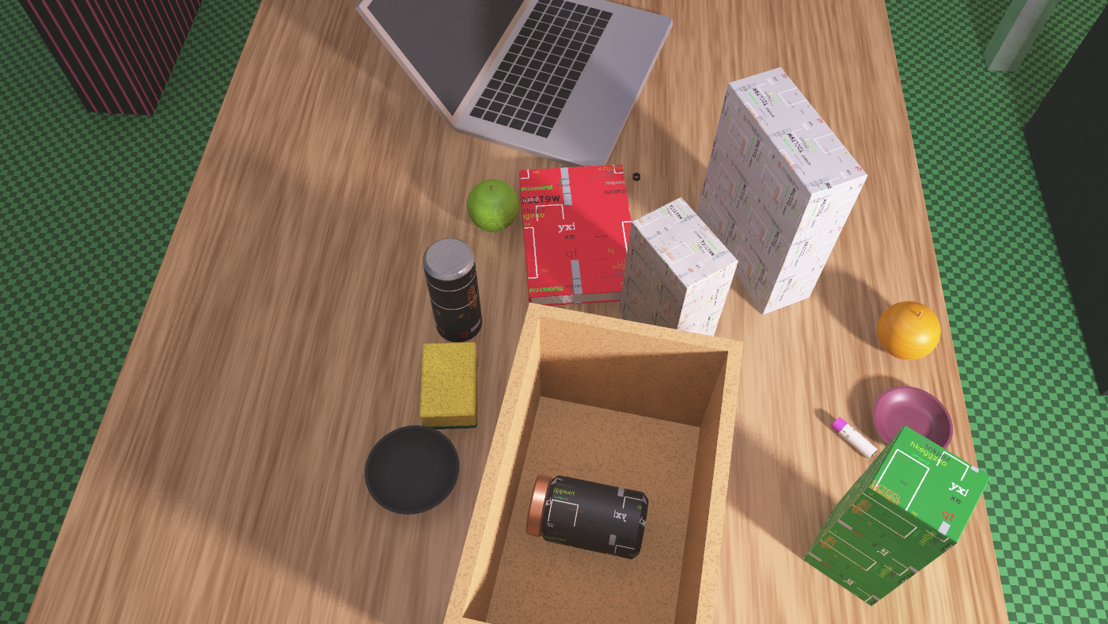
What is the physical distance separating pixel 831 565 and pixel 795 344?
26.1cm

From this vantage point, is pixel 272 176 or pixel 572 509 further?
pixel 272 176

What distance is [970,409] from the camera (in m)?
1.841

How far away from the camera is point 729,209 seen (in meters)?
0.988

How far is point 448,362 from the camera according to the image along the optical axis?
92.4cm

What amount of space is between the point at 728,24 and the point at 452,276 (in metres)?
0.662

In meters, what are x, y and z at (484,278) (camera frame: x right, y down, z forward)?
(-0.082, -0.040, 1.023)

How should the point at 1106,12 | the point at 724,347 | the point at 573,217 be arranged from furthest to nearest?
the point at 1106,12 > the point at 573,217 > the point at 724,347

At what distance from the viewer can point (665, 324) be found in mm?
898

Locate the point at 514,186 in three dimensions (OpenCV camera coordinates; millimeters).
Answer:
(-50, -160, 1098)

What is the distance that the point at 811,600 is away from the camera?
2.720 feet

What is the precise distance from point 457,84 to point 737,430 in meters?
0.582

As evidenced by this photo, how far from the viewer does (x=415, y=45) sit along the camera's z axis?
1087 mm

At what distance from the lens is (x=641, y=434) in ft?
3.005

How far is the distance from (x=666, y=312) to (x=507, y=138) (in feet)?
1.237

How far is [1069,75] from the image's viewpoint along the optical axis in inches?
81.08

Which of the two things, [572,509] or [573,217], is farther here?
[573,217]
